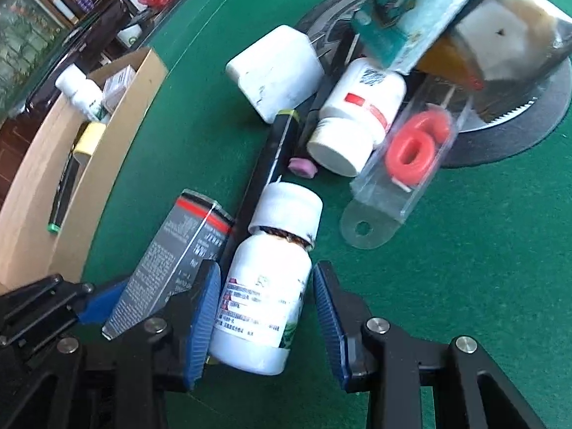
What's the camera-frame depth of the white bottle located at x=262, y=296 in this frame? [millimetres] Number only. 105
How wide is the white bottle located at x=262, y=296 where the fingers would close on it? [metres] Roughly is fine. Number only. 0.03
